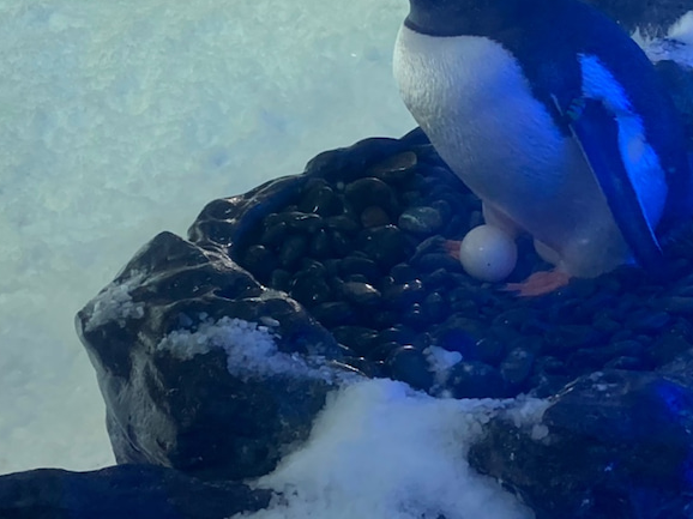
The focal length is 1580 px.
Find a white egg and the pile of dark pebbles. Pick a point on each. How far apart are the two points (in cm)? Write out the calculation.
White egg: pixel (488, 253), depth: about 171.7 cm
Pile of dark pebbles: pixel (506, 332), depth: about 161.1 cm
Difference in the image plane: about 7.5 cm
Depth difference = 171.7 - 161.1 = 10.6 cm
Total distance = sqrt(difference in the image plane^2 + depth difference^2) = sqrt(7.5^2 + 10.6^2) = 13.0 cm
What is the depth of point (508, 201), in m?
1.708
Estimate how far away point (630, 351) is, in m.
1.575
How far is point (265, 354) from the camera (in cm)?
150.7
